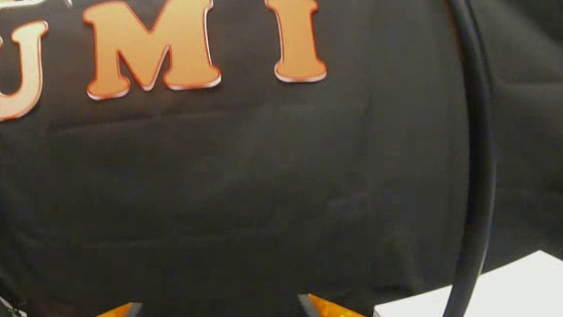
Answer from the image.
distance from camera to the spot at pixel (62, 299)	79.9 centimeters
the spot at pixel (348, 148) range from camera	95.2 centimeters
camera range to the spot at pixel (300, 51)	87.4 centimeters
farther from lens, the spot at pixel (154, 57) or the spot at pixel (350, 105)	The spot at pixel (350, 105)
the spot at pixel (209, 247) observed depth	89.5 centimeters
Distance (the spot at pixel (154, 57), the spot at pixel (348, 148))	63.0 centimeters
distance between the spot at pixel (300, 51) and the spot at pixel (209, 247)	70.7 centimeters
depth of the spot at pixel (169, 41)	77.7 centimeters
